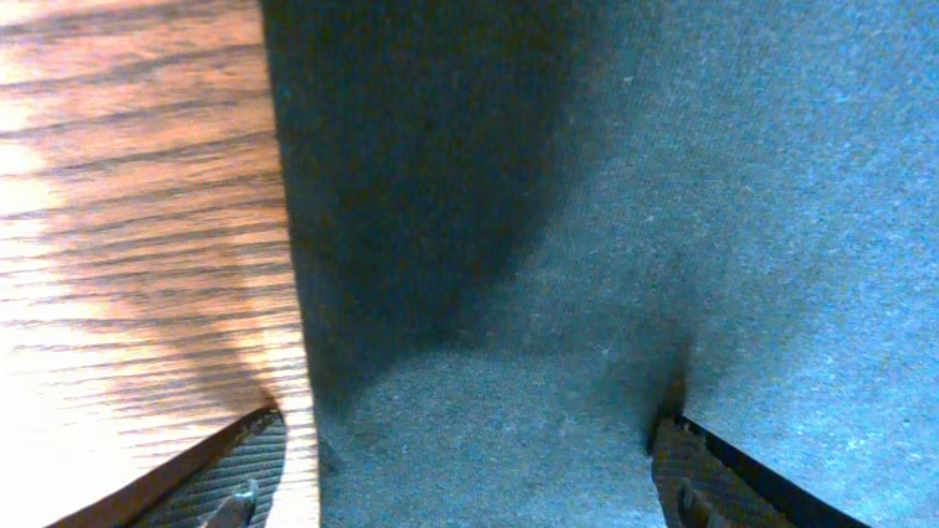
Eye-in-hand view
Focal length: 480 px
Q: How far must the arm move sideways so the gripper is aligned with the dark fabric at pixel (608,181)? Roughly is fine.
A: Right: 2 centimeters.
